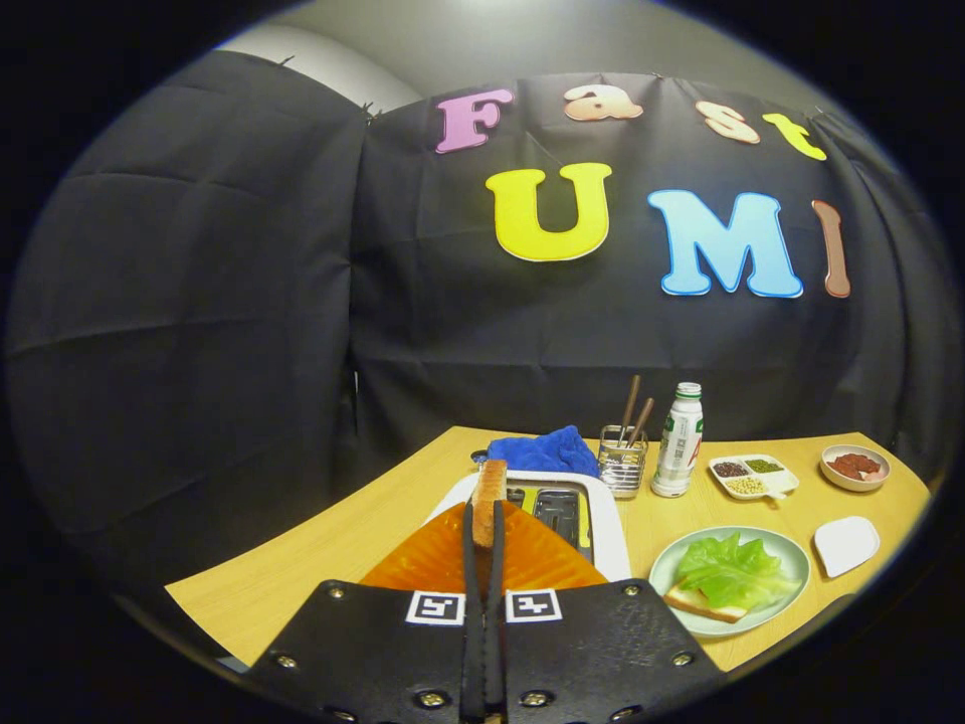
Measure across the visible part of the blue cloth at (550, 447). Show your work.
Physical size ≈ 16.8 cm
Edges: (490, 442), (592, 452)
Size in the image = √((592 - 490)² + (452 - 442)²) = 102 px
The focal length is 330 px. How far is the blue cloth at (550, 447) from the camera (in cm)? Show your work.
Distance from the camera = focal length × physical size / size in the image = 330 × 16.8 / 102 = 54.4 cm
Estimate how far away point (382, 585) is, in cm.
7.3
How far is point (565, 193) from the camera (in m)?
0.65
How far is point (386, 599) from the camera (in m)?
0.06
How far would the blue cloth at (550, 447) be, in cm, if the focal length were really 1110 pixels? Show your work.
Distance from the camera = focal length × physical size / size in the image = 1110 × 16.8 / 102 = 182.8 cm
